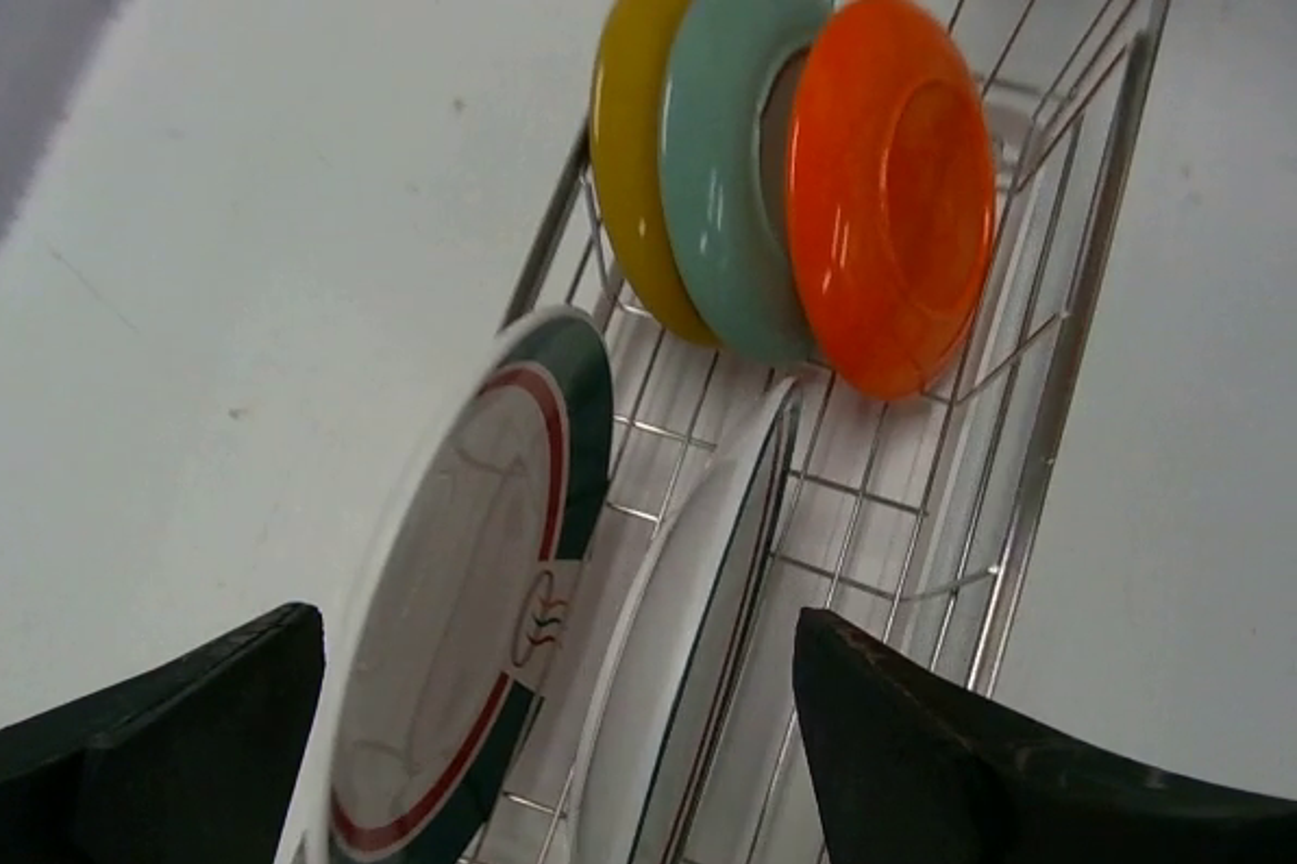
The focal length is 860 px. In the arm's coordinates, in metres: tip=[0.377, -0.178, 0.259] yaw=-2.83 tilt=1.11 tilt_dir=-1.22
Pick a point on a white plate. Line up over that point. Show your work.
White plate: pixel (671, 664)
Spot straight below the gripper: (615, 688)
Error right in the picture ≈ 0.022 m
Error up in the picture ≈ -0.005 m (as if seen from straight overhead; perspective puts the point's pixel above the landing spot)
Picture right, in the arm's axes = (cos(yaw), sin(yaw)) = (cos(-2.83), sin(-2.83)) = (-0.952, -0.307)
Picture up, in the arm's axes = (-sin(yaw), cos(yaw)) = (0.307, -0.952)
Move = error right × picture right + error up × picture up = 0.022 × (-0.952, -0.307) + (-0.005) × (0.307, -0.952) = (-0.022, -0.002) m
New position = tip + move = (0.377, -0.178) + (-0.022, -0.002) = (0.355, -0.180) m
Length of the move = √((-0.022)² + (-0.002)²) = 0.022 m
Lined up already (within 0.02 m)? 0.022 ≥ 0.02, so no
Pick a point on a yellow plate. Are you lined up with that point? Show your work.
Yellow plate: pixel (651, 266)
Spot straight below the gripper: (615, 688)
Error right in the picture ≈ 0.019 m
Error up in the picture ≈ 0.144 m
Picture right, in the arm's axes = (cos(yaw), sin(yaw)) = (cos(-2.83), sin(-2.83)) = (-0.952, -0.307)
Picture up, in the arm's axes = (-sin(yaw), cos(yaw)) = (0.307, -0.952)
Move = error right × picture right + error up × picture up = 0.019 × (-0.952, -0.307) + 0.144 × (0.307, -0.952) = (0.026, -0.143) m
New position = tip + move = (0.377, -0.178) + (0.026, -0.143) = (0.403, -0.321) m
Length of the move = √(0.026² + (-0.143)²) = 0.145 m
Lined up (within 0.02 m)? 0.145 ≥ 0.02, so no
